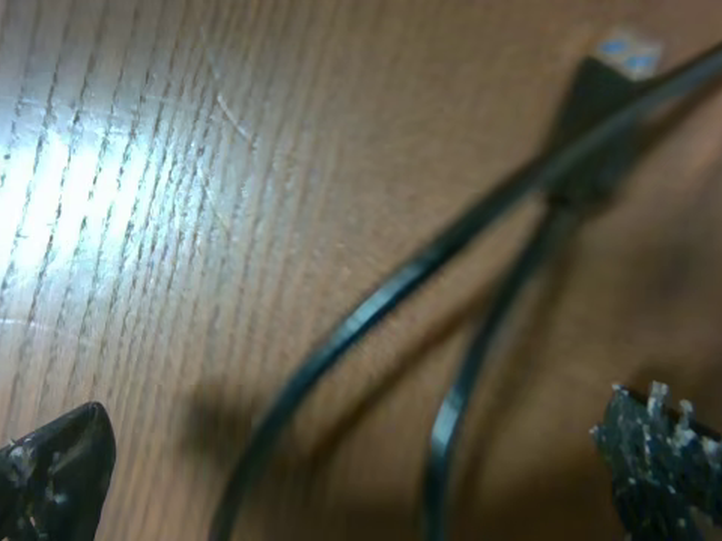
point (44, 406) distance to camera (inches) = 4.4
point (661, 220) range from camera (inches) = 4.4
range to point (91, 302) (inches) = 4.3
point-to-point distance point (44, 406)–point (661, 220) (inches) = 5.8
